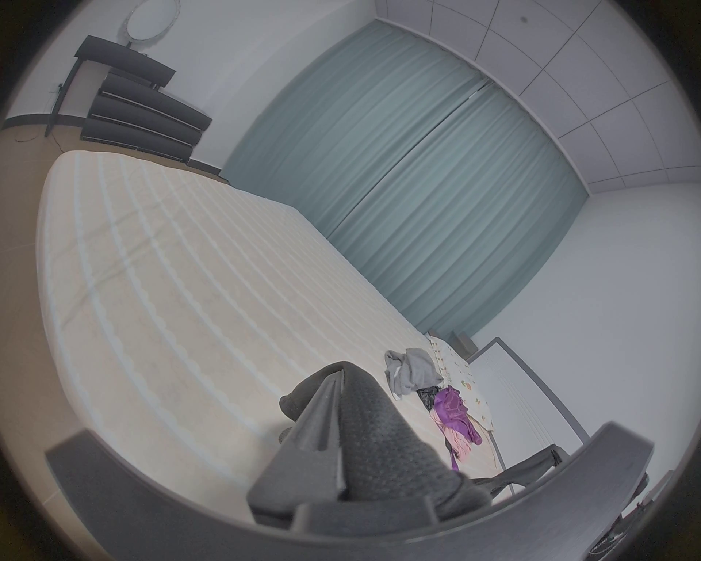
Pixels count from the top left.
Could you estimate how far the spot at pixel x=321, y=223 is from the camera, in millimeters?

1714mm

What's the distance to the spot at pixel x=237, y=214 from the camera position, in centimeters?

63.0cm

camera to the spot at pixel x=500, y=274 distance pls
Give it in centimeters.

150.2cm

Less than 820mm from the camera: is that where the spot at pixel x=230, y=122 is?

no

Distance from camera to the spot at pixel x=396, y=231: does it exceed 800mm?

yes

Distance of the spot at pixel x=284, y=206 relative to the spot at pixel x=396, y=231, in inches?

37.2in

